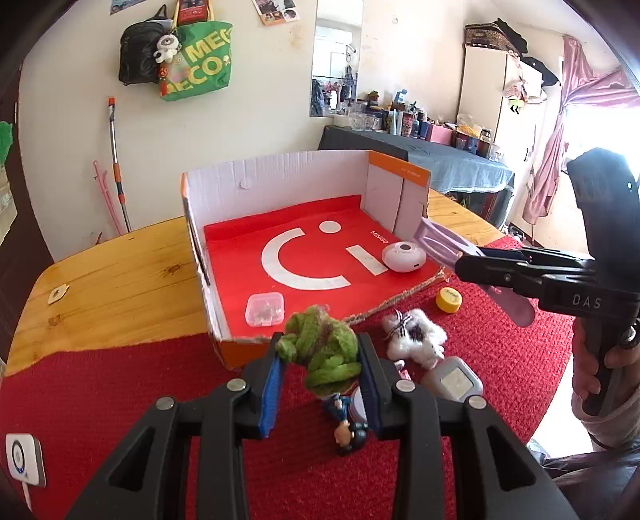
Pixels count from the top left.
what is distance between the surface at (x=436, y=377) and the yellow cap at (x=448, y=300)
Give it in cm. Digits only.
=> 10.8
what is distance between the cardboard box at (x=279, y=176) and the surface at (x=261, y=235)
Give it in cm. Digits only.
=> 9.0
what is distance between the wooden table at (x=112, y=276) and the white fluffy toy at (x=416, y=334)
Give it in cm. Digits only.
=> 41.3
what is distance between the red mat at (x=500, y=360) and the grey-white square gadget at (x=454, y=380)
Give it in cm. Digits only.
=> 8.6
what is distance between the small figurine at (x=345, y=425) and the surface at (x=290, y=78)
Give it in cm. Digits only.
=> 146.9
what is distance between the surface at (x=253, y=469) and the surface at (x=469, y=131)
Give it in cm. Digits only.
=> 203.0
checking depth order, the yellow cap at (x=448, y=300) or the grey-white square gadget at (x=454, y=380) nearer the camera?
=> grey-white square gadget
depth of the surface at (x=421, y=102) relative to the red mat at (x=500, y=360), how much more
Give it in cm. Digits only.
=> 114.7
